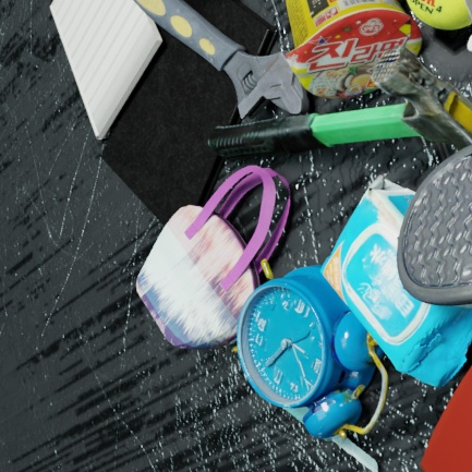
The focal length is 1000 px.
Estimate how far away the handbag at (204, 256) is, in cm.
89.5
